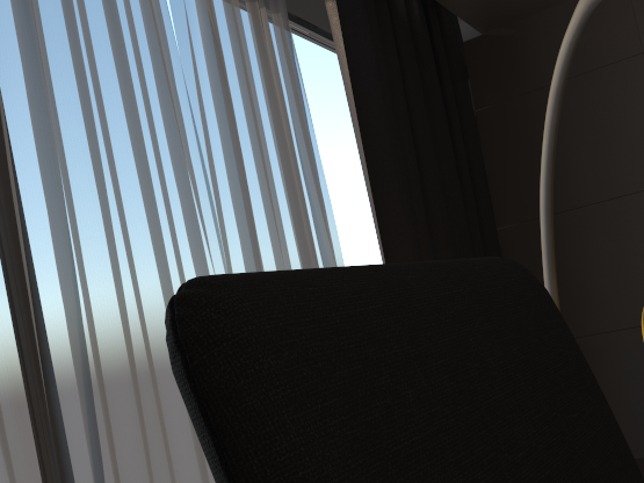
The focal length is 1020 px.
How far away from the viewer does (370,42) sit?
4364 millimetres

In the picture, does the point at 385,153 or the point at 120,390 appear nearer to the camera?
the point at 120,390

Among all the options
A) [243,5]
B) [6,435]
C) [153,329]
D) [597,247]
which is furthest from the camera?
[597,247]

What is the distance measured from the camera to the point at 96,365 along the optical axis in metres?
2.81

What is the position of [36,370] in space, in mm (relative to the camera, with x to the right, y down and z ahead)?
(-721, 328, 2584)

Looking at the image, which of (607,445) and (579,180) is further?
(579,180)

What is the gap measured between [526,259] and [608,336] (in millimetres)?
638

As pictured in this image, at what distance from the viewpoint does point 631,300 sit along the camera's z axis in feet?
17.7

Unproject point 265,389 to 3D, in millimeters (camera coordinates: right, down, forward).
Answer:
(-19, 49, 334)

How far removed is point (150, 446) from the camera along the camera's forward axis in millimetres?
2986

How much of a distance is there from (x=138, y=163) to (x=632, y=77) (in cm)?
314

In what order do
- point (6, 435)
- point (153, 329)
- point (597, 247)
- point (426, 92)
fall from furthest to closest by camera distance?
point (597, 247), point (426, 92), point (153, 329), point (6, 435)

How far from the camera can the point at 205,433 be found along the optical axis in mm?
330

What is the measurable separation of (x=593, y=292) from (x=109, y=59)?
3260 millimetres

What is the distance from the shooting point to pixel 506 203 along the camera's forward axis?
585 centimetres

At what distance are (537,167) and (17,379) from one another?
382 cm

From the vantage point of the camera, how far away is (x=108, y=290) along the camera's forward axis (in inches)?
115

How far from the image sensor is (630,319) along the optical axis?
5414 millimetres

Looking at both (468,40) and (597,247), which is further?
(468,40)

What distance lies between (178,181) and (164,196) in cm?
11

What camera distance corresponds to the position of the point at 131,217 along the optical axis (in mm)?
3189

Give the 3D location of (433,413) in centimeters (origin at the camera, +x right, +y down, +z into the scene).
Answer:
(4, 7, 41)

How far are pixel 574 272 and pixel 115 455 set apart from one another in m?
3.46
